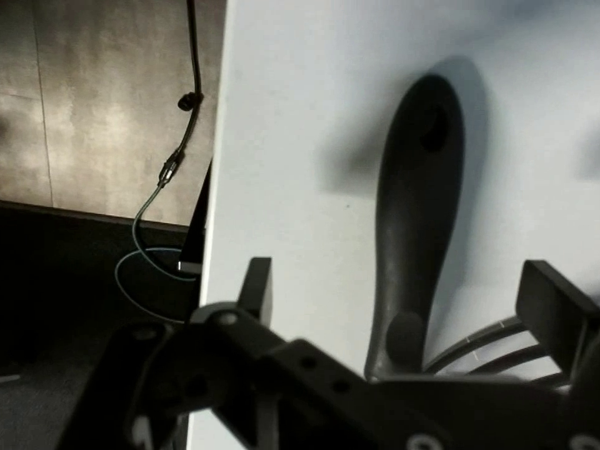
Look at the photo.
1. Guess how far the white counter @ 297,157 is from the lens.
About 0.167 m from the camera.
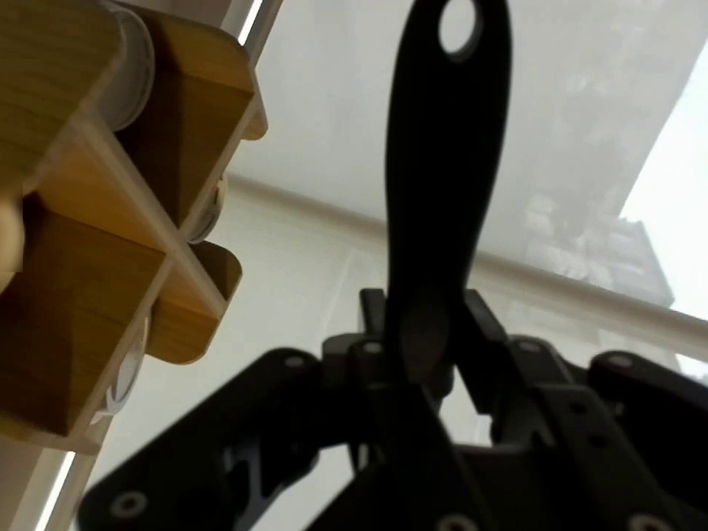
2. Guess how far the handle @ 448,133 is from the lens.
About 0.128 m from the camera.
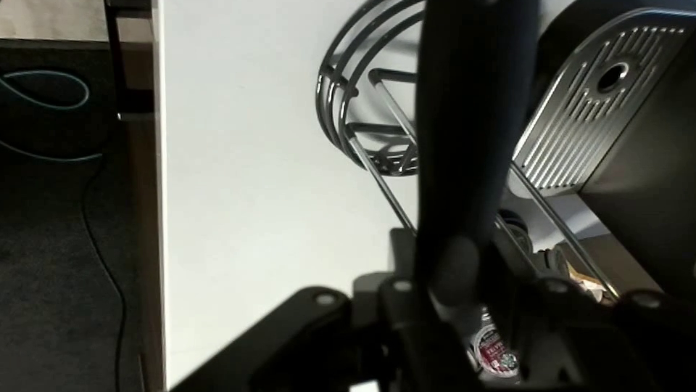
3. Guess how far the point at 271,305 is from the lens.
About 0.572 m from the camera.
